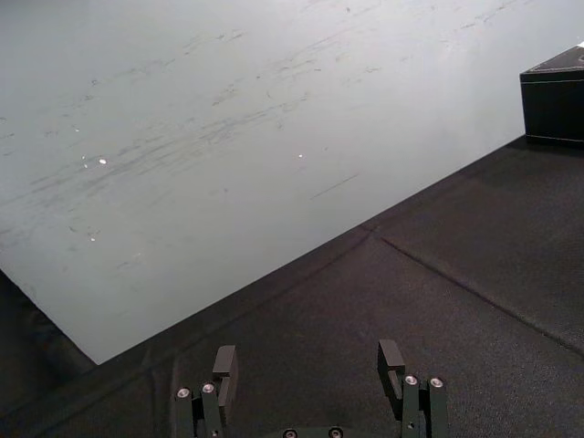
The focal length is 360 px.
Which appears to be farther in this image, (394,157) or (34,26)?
(394,157)

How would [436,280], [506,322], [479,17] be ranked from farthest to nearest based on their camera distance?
1. [479,17]
2. [436,280]
3. [506,322]

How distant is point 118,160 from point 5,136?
175mm

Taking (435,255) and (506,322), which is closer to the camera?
(506,322)

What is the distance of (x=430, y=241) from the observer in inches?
18.20

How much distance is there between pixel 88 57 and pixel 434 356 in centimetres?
62.9

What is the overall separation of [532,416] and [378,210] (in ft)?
1.76

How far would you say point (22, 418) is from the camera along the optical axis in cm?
48.9

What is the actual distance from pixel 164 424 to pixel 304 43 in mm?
587

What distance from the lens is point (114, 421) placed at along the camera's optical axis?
1.344 ft

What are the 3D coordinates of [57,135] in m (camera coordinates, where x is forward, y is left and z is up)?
(0.577, 0.383, 0.135)

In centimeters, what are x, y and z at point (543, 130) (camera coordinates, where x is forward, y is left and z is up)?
(55.8, -38.6, 13.9)

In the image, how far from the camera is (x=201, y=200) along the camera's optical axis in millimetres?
646

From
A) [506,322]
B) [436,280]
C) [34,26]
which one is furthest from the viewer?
[34,26]

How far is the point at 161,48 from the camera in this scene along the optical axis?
1.878 ft

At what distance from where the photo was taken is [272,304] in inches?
18.99

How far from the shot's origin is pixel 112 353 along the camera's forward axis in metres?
0.68

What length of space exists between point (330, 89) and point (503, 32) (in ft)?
1.24

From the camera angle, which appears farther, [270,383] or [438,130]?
[438,130]

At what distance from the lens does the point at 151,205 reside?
0.63 metres

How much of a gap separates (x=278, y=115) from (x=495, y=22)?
465mm

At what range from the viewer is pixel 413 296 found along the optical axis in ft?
1.27

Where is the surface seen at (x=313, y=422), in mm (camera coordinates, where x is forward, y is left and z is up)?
(300, -15, -170)
